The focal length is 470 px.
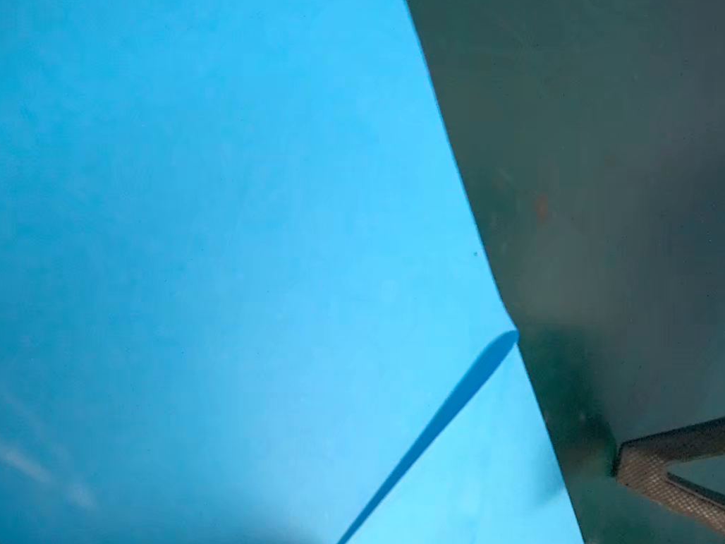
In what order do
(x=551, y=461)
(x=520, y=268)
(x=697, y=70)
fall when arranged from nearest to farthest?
1. (x=520, y=268)
2. (x=551, y=461)
3. (x=697, y=70)

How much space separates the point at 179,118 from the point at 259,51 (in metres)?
0.016

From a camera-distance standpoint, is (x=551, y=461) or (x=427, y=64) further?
(x=551, y=461)

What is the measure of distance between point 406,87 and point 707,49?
0.135m

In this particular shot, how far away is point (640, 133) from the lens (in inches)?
5.86

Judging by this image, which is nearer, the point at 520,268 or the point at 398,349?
the point at 398,349

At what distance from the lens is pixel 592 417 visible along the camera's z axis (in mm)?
158

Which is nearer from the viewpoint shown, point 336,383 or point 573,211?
point 336,383

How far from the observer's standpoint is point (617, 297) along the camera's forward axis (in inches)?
6.16

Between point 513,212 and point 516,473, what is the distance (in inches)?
2.72

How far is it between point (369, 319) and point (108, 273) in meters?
0.047

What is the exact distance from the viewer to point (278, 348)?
0.262 feet

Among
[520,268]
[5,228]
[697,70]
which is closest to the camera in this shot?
[5,228]

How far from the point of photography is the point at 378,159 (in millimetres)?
87

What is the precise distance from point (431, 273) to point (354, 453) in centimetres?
3.8

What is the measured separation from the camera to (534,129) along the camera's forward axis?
0.116 m

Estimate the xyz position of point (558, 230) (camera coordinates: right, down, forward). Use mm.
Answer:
(51, -9, 129)

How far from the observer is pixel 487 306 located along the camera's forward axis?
0.114 meters

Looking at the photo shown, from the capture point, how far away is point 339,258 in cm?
8.5

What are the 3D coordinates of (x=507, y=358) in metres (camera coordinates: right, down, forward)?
(0.037, 0.021, 0.123)

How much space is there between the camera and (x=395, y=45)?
0.087 meters

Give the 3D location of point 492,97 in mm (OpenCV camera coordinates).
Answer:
(27, -34, 105)

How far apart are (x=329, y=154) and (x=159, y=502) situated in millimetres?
59
